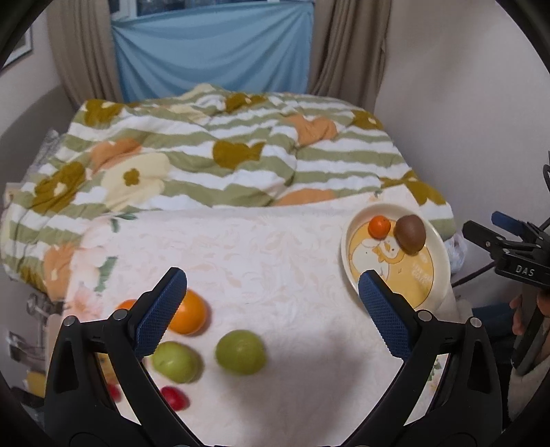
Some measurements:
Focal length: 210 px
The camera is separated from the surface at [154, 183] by 615 millimeters.
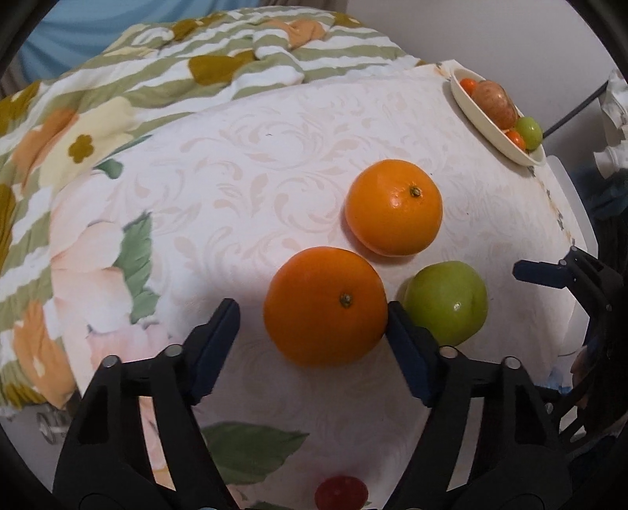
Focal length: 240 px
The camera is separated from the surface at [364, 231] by 126 millimeters.
